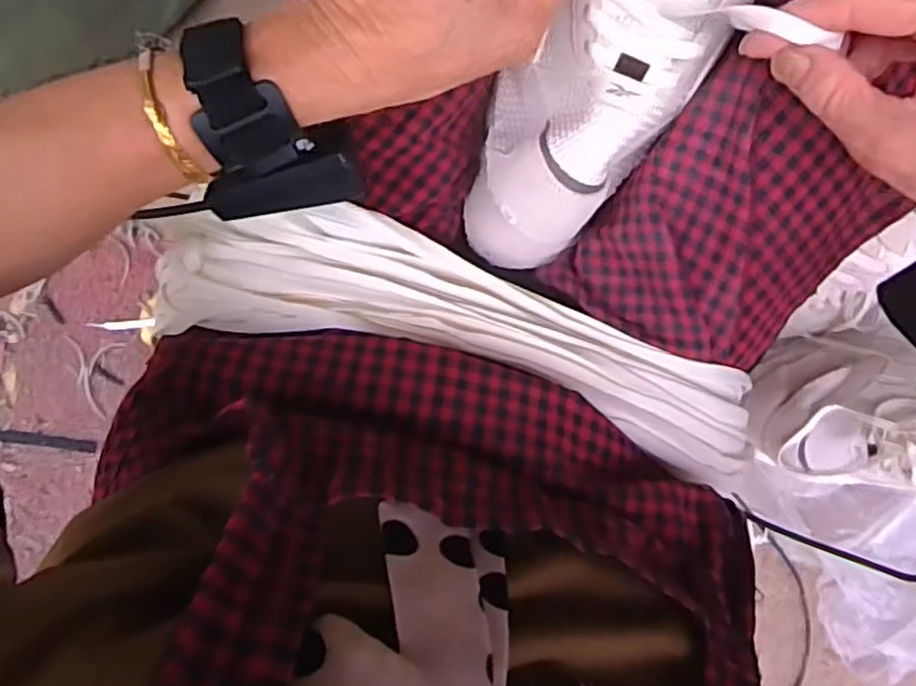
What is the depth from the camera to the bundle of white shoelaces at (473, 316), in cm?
36.7
